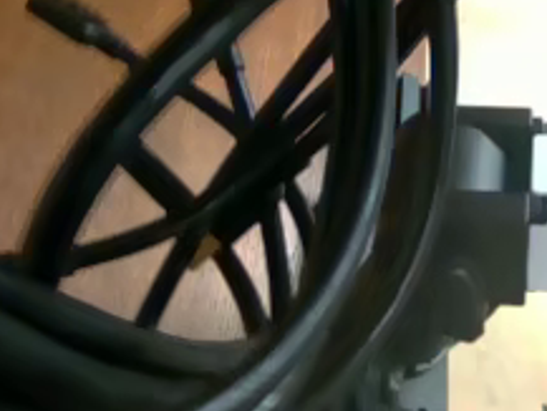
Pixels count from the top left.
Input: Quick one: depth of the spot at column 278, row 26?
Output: Close to 23.2 in.
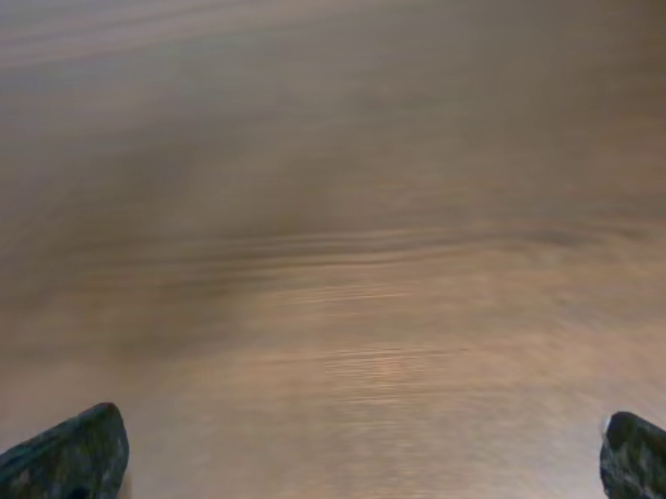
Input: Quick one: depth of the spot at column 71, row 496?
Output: Close to 3.2 in.
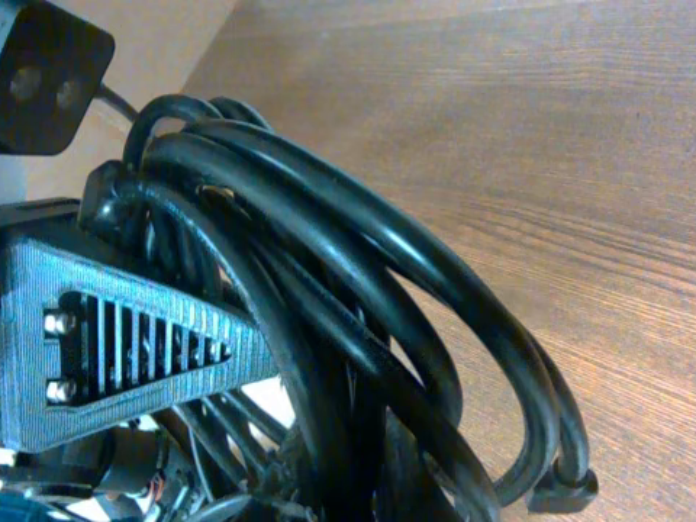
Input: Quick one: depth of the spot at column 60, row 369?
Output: Close to 5.1 in.
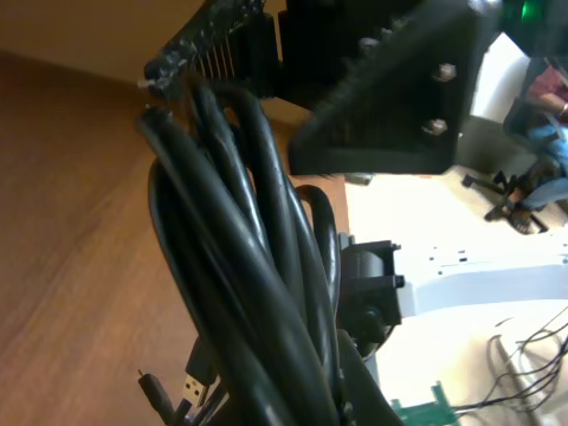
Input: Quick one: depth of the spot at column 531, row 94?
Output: Close to 85.7 in.
